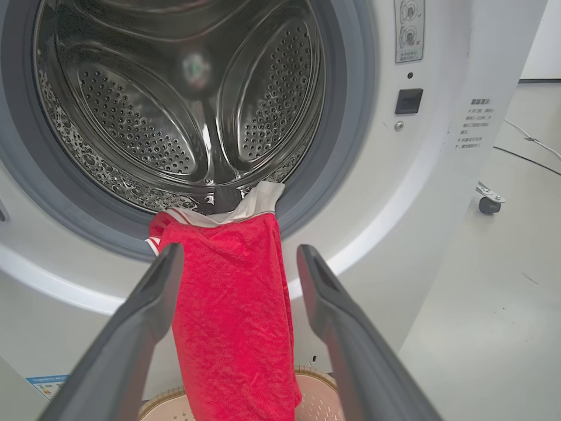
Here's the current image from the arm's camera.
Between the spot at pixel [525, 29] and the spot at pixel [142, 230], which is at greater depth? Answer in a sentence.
That would be the spot at pixel [142, 230].

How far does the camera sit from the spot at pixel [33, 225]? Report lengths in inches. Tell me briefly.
About 9.9 in from the camera.

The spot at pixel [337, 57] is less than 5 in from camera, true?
no

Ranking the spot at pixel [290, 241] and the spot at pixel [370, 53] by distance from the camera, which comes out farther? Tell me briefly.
The spot at pixel [290, 241], I'd say.

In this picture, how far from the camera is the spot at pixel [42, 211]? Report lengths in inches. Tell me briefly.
Close to 9.9 in.

